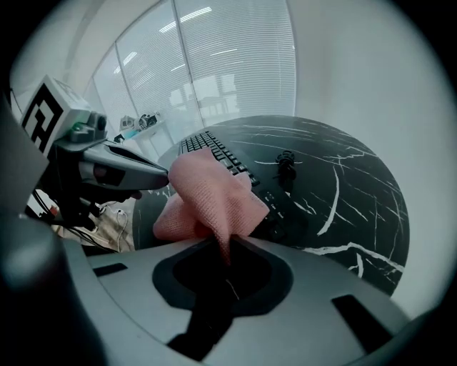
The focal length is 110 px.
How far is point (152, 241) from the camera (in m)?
0.14
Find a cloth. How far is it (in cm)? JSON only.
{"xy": [211, 194], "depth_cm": 10.9}
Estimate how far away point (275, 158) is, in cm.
23.5
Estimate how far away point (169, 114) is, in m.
1.22
